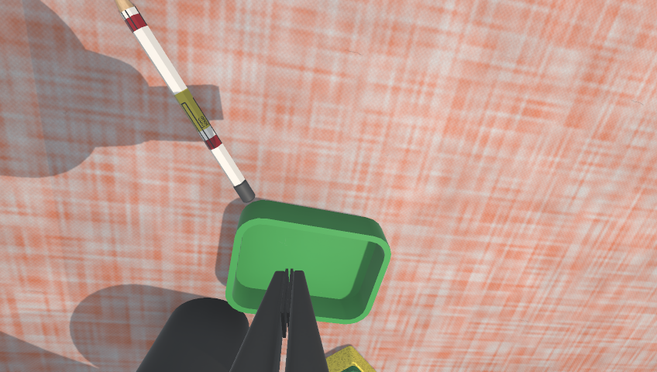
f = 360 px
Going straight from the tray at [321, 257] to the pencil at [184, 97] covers 13.0 cm.
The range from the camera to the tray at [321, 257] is 24.3 cm.
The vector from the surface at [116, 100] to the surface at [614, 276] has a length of 36.5 cm.
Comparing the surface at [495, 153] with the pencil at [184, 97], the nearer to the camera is the pencil at [184, 97].
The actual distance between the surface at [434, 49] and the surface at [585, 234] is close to 18.0 cm.
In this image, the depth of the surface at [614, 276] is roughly 28.1 cm.
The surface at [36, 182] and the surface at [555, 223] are 33.1 cm apart.
